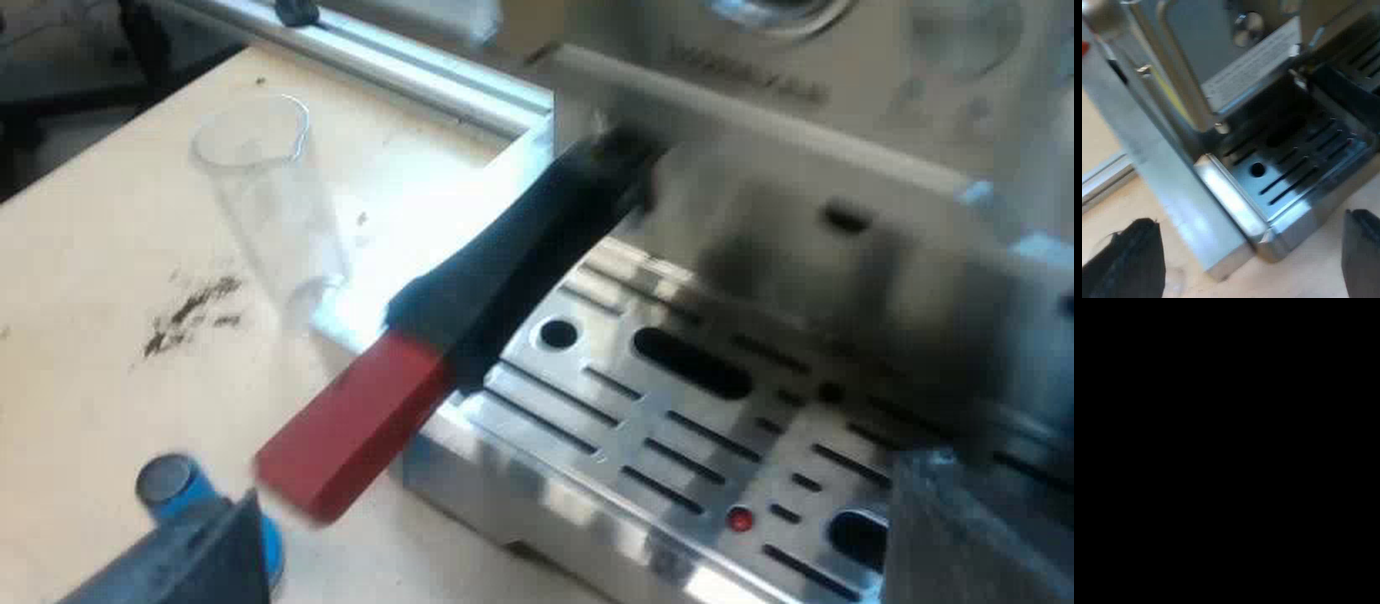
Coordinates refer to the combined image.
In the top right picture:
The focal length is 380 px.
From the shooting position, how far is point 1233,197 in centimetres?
39.4

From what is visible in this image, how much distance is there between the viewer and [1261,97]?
0.427 meters

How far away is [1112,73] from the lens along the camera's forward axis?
536 millimetres

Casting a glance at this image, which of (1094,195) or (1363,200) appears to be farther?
(1094,195)

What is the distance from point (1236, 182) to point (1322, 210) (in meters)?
0.094

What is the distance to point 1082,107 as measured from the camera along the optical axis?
58.4cm

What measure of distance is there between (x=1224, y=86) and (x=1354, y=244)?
0.128 metres

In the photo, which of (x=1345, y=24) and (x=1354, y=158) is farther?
(x=1354, y=158)

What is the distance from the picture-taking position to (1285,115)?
0.430 meters

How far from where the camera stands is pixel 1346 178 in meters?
0.379

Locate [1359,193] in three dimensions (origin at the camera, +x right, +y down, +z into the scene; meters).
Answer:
(0.144, 0.051, 0.419)

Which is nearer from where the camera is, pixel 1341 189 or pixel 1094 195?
pixel 1341 189

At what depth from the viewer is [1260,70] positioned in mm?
219

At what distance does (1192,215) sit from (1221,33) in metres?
0.248

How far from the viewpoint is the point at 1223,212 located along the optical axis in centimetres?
39.3

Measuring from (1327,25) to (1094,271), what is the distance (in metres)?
0.200

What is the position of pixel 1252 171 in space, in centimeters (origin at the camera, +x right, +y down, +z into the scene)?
(2.3, 2.4, 40.4)
